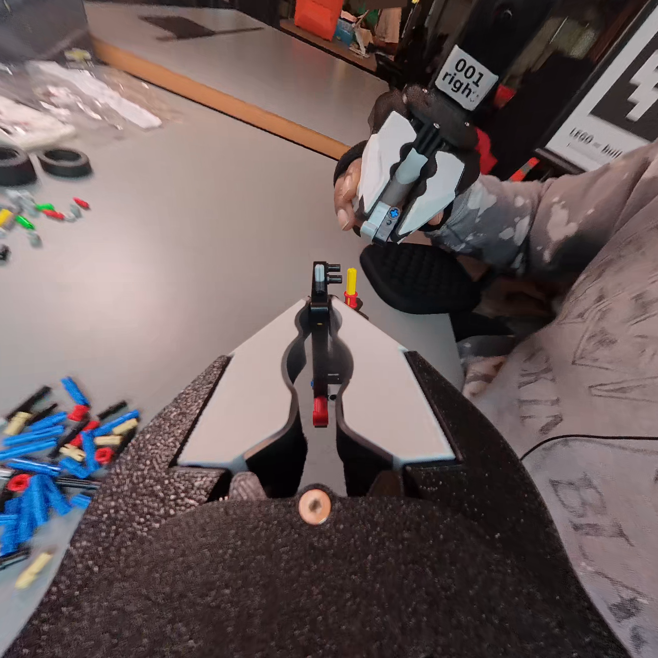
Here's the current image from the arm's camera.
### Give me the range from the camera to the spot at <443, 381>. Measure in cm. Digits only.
8.5

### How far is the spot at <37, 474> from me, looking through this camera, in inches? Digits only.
5.8

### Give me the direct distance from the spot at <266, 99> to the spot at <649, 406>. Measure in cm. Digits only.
73.4

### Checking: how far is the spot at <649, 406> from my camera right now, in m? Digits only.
0.163

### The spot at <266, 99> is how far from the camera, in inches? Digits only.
22.5

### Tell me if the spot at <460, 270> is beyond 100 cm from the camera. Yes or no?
No.

